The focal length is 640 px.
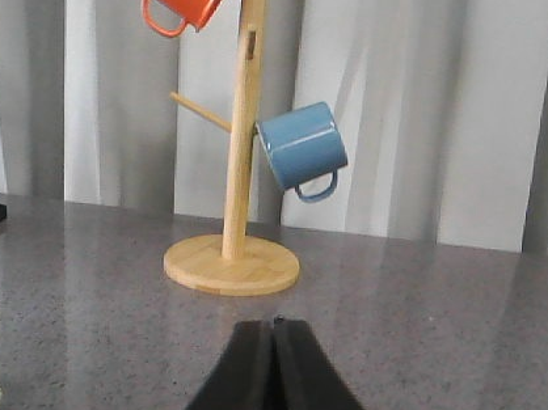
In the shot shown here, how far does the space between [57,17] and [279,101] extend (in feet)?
0.906

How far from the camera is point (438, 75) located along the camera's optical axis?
0.712m

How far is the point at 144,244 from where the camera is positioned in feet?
2.217

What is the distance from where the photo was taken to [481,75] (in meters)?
0.695

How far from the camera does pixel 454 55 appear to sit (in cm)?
70.3

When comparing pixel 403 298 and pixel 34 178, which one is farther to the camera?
pixel 34 178

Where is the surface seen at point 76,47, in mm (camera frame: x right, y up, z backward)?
(-223, 178, -735)

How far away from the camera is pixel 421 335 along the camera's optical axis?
0.531 metres

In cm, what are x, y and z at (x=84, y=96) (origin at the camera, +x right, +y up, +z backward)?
(-22.0, 12.6, -75.1)

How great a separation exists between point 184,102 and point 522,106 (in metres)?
0.364

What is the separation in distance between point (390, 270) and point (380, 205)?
11.6 cm

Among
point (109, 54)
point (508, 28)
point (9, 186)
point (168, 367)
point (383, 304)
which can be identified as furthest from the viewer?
point (9, 186)

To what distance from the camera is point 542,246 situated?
0.762 meters

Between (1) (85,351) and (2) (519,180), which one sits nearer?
(1) (85,351)

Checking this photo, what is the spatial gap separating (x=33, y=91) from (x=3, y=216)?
0.557ft

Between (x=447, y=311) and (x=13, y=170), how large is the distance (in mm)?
544

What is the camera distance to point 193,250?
635mm

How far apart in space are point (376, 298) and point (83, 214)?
359mm

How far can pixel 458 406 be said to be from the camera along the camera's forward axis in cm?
43.8

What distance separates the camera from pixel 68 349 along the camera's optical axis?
0.464 m

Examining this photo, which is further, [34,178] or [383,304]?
[34,178]

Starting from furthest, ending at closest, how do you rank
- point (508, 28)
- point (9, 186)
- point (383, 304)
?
point (9, 186) > point (508, 28) > point (383, 304)

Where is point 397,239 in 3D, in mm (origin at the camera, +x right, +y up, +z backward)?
(145, -40, -757)
